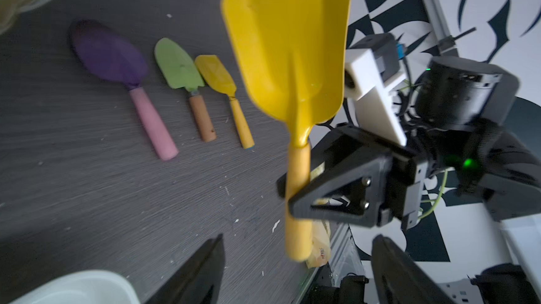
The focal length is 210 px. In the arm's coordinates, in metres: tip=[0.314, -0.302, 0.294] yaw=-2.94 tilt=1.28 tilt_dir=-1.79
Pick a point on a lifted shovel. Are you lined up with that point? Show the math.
Lifted shovel: at (290, 60)
Spot straight below the gripper: (92, 271)
Error right in the picture: about -0.017 m (measured parallel to the ground, though from here the point appears right of the landing spot)
Error up in the picture: about 0.100 m
Picture right, in the arm's axes = (cos(yaw), sin(yaw)) = (cos(-2.94), sin(-2.94)) = (-0.980, -0.200)
Picture up, in the arm's axes = (-sin(yaw), cos(yaw)) = (0.200, -0.980)
Move = error right * picture right + error up * picture up = -0.017 * (-0.980, -0.200) + 0.100 * (0.200, -0.980) = (0.037, -0.095) m
Target = tip + move = (0.314, -0.302) + (0.037, -0.095) = (0.351, -0.397) m
Length of the move = sqrt(0.037^2 + (-0.095)^2) = 0.102 m
Lined up (within 0.02 m)? 0.102 >= 0.02, so no
